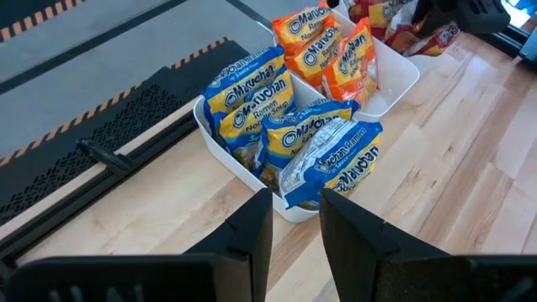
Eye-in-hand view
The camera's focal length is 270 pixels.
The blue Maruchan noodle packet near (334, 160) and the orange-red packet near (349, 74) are 158 millimeters apart.
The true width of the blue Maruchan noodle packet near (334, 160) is 65 millimeters.
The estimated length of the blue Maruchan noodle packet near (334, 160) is 139 millimeters.
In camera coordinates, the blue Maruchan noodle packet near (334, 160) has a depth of 280 millimeters.
